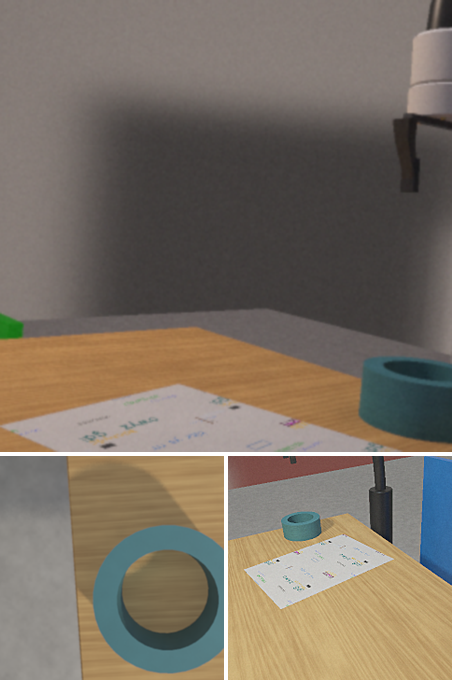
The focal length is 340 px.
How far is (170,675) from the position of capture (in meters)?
0.31

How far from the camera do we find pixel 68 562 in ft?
3.84

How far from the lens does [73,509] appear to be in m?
0.30

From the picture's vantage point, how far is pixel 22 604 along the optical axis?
3.936 feet

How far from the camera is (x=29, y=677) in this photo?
4.003ft

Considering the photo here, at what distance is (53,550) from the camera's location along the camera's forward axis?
1172mm

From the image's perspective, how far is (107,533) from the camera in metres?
0.30
